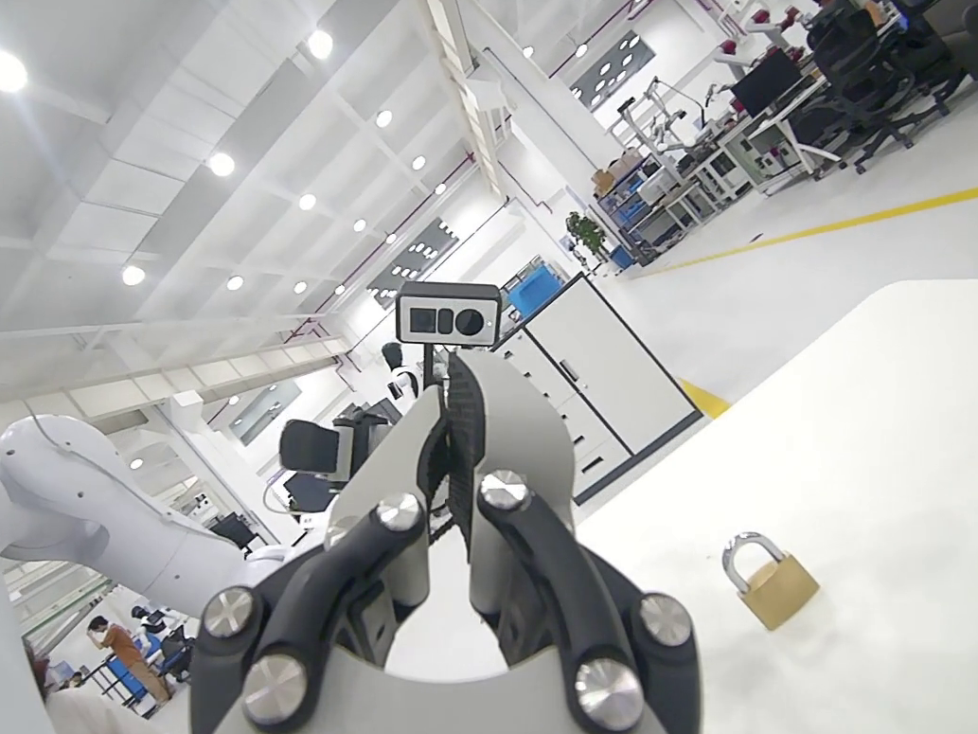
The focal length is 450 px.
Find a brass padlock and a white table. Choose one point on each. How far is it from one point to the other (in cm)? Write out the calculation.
Brass padlock: pixel (770, 582), depth ≈ 27.8 cm
White table: pixel (905, 438), depth ≈ 31.2 cm
Offset across the image ≈ 15.7 cm
Depth offset = 31.2 − 27.8 = 3.4 cm
Total distance = √(offset across the image² + depth offset²) = √(15.7² + 3.4²) = 16.1 cm
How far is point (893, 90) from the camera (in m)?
3.077
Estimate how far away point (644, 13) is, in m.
6.157
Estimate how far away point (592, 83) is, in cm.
631.0
